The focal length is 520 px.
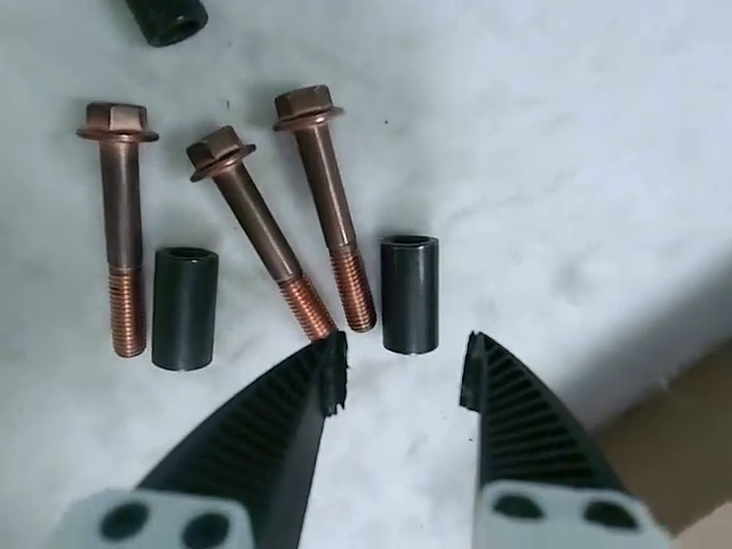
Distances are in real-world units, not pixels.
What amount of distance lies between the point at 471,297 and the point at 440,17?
0.082 m

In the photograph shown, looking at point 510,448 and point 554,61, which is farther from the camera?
point 554,61

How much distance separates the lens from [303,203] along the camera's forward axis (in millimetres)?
155

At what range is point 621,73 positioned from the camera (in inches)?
6.00

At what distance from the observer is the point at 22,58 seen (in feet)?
0.463

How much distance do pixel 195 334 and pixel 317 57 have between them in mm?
86

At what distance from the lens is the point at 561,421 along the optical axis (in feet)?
0.319

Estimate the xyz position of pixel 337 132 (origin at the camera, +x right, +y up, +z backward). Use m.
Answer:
(-0.007, 0.040, -0.151)

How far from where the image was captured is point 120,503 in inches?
2.95

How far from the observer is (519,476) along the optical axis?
0.277ft

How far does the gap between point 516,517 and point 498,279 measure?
0.096 meters

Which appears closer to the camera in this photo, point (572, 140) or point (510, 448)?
point (510, 448)

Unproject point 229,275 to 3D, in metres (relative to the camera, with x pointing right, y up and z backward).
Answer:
(-0.040, -0.002, -0.157)

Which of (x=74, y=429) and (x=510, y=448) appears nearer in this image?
(x=510, y=448)

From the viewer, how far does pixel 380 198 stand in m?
0.156

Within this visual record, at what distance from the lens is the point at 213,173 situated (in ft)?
0.452

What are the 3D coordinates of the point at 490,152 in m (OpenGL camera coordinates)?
(0.039, 0.035, -0.156)

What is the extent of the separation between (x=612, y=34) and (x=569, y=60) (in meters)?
0.014

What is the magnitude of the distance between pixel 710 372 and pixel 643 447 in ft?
0.109

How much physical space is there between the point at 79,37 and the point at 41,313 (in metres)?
0.080

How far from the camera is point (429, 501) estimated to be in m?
0.176
